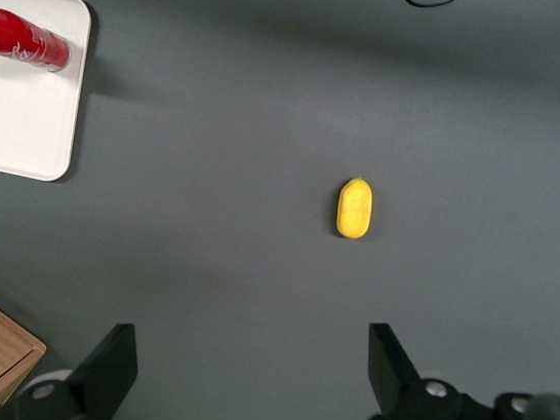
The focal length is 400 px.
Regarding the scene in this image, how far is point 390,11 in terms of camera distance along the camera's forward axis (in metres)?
0.56

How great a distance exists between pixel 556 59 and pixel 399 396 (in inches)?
26.37

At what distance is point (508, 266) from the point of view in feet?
2.09

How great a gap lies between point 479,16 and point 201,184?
476 millimetres

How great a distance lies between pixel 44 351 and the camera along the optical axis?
2.023ft

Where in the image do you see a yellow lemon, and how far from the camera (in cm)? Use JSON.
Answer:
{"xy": [354, 208], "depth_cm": 55.8}

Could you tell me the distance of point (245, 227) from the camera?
60.7 cm

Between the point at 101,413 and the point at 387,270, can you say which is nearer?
the point at 101,413

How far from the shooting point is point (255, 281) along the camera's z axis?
0.62 metres

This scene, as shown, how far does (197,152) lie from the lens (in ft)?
1.92

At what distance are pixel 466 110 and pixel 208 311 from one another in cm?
50.1

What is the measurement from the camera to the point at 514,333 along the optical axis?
657 mm

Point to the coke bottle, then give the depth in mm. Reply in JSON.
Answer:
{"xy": [8, 34], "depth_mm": 433}

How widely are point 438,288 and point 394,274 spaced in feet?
0.25

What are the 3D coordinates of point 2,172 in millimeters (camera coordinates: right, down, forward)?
(-416, -57, 577)

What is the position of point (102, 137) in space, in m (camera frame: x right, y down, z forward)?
(-0.264, -0.108, 0.575)

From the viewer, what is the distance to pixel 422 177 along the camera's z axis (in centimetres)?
60.5

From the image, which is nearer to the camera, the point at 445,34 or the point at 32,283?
the point at 445,34
